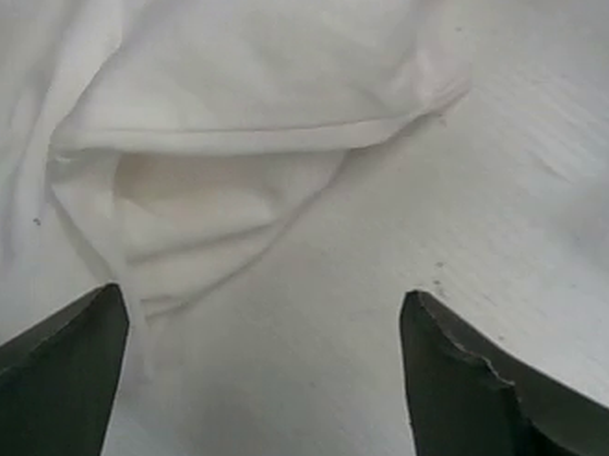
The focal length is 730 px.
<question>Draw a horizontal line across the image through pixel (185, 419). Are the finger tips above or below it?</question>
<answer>The finger tips appear above pixel (185, 419) in the image.</answer>
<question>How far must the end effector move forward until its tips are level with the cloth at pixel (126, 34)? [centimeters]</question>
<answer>9.3 cm more.</answer>
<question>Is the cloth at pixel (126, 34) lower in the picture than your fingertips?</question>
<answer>No.</answer>
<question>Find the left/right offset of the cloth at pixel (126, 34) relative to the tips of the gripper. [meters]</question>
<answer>My estimate is 0.042 m to the left.</answer>
